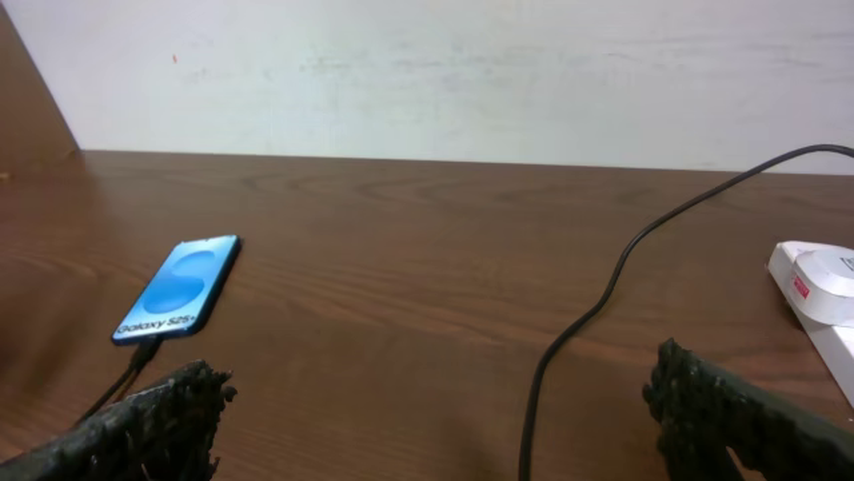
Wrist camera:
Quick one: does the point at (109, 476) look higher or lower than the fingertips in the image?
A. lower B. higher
A.
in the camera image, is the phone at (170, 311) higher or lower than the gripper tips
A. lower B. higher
B.
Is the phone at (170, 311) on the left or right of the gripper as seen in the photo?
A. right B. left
B.
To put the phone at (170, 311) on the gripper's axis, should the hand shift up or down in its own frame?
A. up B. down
B.
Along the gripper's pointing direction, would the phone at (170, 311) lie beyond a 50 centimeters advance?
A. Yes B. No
B.
